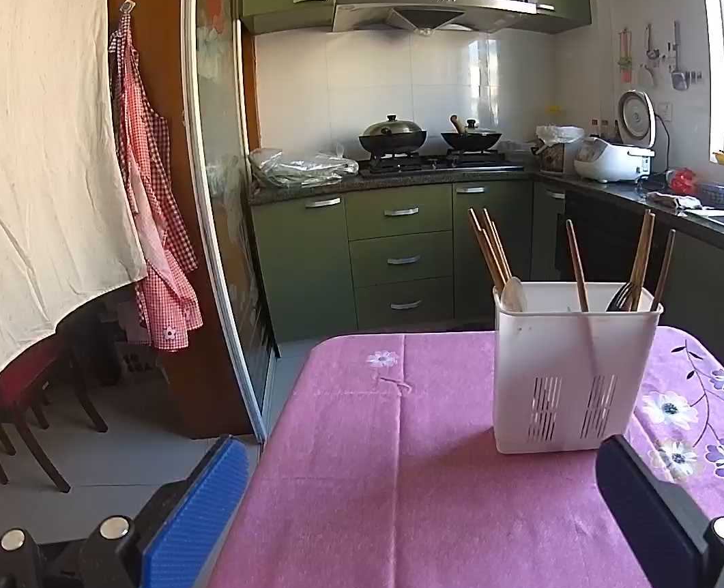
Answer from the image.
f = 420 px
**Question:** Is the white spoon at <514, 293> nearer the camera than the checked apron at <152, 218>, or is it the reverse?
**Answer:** The white spoon

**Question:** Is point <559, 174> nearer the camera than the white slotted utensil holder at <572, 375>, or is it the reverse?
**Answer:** The white slotted utensil holder at <572, 375>

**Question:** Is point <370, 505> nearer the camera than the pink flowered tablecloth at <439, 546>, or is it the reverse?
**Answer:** The pink flowered tablecloth at <439, 546>

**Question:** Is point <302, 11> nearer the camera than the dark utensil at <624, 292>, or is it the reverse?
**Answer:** The dark utensil at <624, 292>

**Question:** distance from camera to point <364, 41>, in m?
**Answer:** 1.984 m

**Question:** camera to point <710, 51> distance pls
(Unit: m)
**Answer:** 1.033 m

